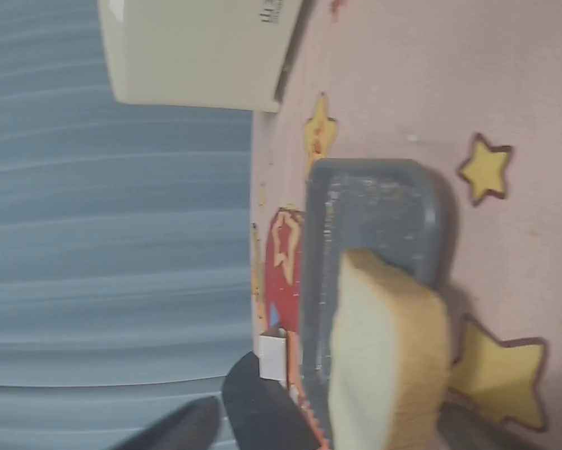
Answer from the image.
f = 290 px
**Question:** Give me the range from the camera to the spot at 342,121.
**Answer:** 143 mm

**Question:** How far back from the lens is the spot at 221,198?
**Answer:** 958 mm

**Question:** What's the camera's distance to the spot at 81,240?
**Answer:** 848 mm

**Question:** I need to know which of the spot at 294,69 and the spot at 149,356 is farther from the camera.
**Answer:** the spot at 149,356

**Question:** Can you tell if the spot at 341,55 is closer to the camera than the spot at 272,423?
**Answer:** yes

